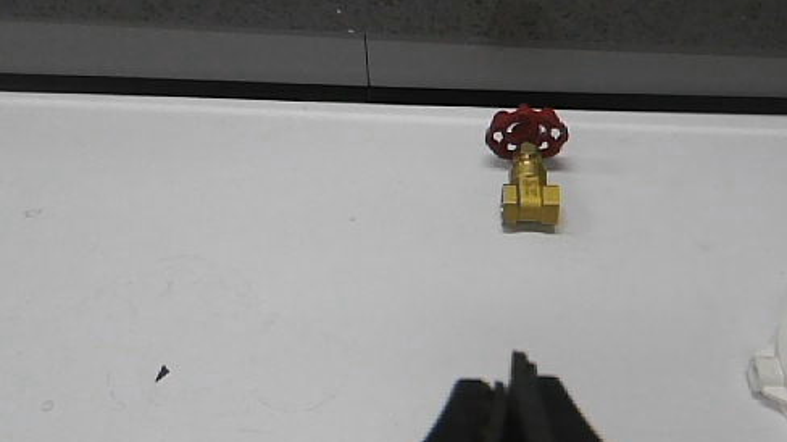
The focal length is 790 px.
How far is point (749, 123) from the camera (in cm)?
56.2
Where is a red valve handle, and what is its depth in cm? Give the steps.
Position in the image: (520, 126)
Edge pixels: (485, 132), (566, 129)
Apparent size = √((566 − 485)² + (132 − 129)²) = 81 px
Actual size ≈ 5.1 cm
Depth = focal length × actual size ÷ apparent size = 790 × 5.1 ÷ 81 = 49.7 cm
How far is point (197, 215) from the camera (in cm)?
47.0
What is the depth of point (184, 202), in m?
0.477
